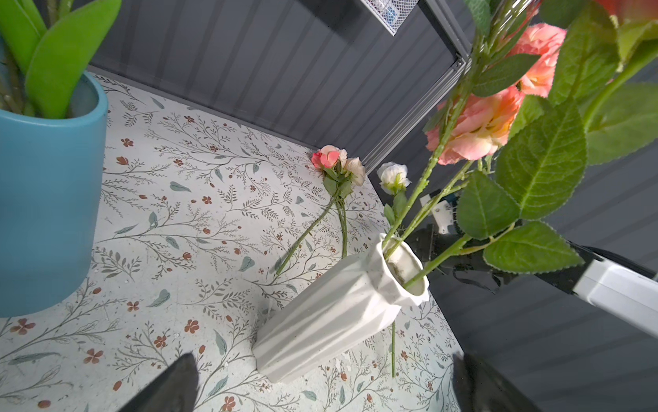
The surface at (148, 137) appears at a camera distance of 45.3 centimetres.
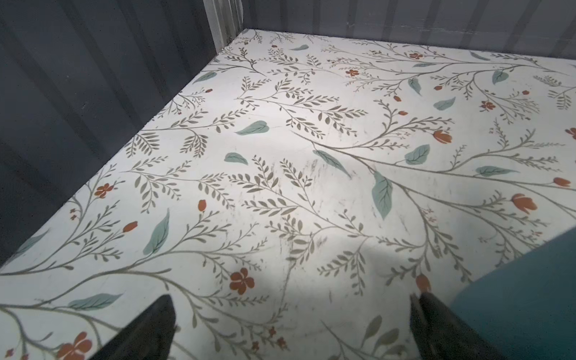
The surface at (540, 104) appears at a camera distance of 23.5 centimetres.
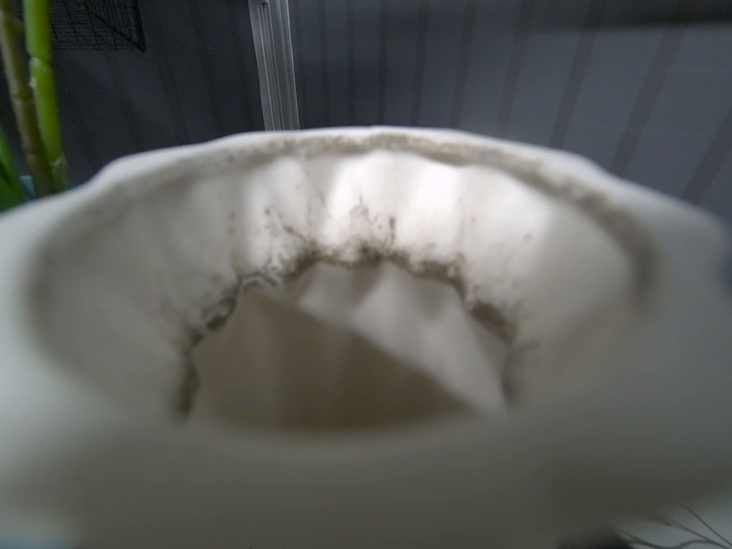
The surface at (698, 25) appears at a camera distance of 23.1 centimetres.
